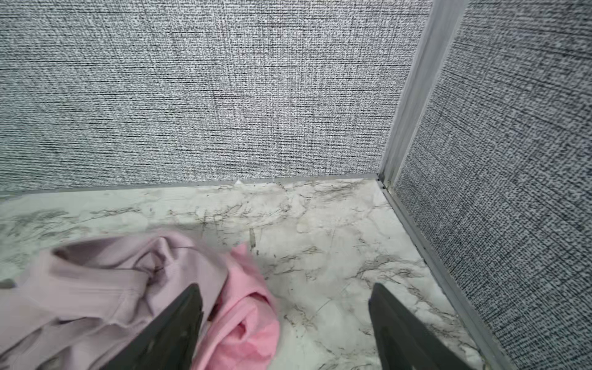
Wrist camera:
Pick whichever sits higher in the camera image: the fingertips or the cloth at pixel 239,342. the fingertips
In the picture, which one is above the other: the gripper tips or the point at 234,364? the gripper tips
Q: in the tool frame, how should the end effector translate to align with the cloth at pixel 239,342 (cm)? 5.1 to the left, 16.6 down
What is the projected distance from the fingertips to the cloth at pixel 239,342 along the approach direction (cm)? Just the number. 6.6
